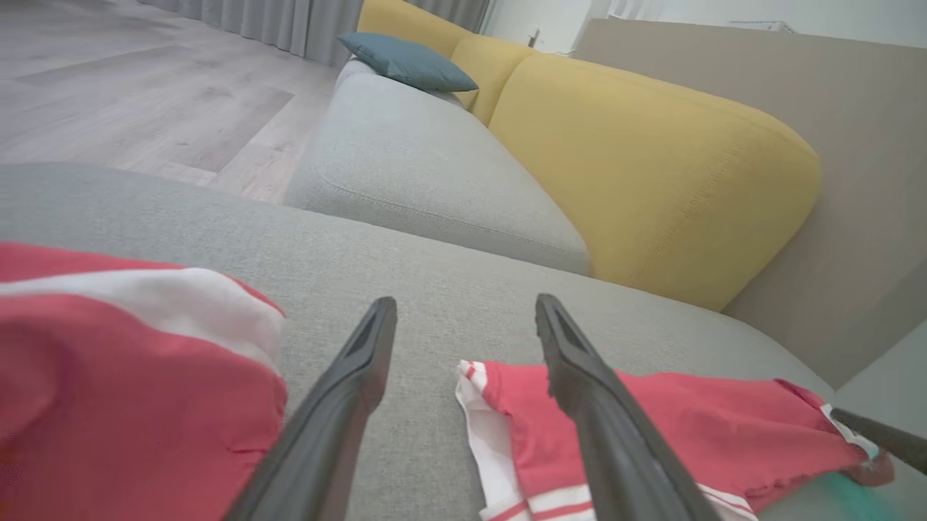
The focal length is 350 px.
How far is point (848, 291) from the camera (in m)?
0.60
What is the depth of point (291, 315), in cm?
22.6
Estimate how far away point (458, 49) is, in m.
2.29
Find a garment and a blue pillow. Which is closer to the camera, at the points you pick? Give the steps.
Garment: at (751, 435), depth ≈ 25.5 cm
Blue pillow: at (403, 60), depth ≈ 142.4 cm
Comparison: 25.5 < 142.4
Answer: garment
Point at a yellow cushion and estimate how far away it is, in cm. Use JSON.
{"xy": [677, 174], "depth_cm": 61.3}
